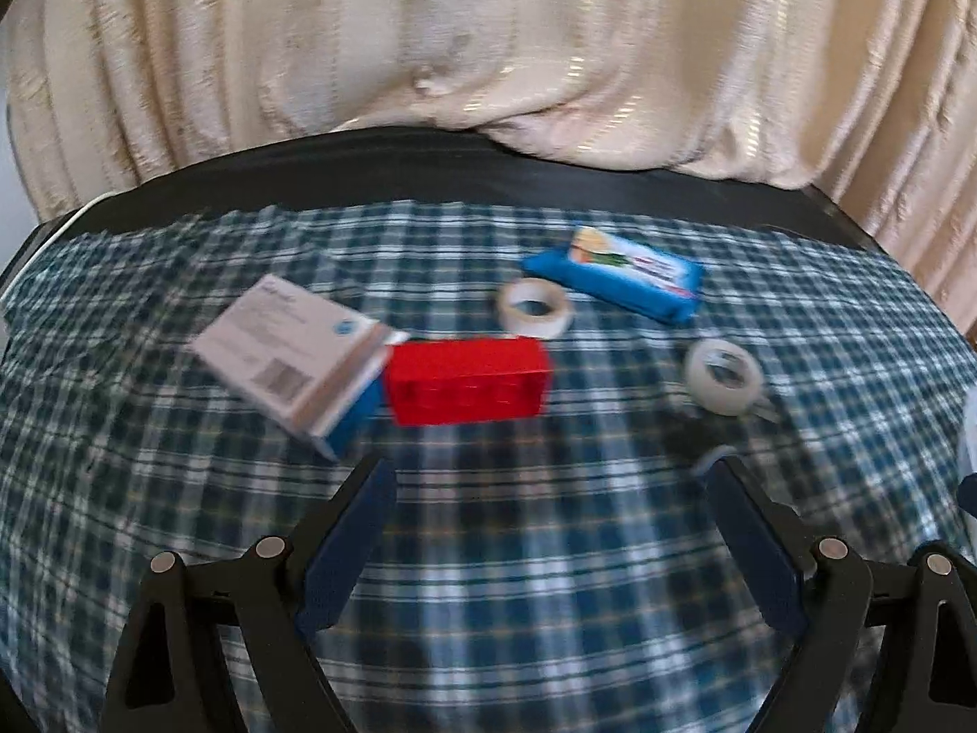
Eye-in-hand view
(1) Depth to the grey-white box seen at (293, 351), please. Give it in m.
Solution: 0.166 metres or so.
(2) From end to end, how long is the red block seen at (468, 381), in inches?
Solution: I'd guess 2.6 inches.
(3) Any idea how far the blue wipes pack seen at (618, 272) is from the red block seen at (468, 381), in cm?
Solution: About 11.8 centimetres apart.
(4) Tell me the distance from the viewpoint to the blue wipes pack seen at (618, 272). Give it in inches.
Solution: Looks like 9.5 inches.
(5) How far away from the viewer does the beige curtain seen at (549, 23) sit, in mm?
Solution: Depth: 323 millimetres.
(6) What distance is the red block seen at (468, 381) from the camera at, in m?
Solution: That's 0.163 metres.
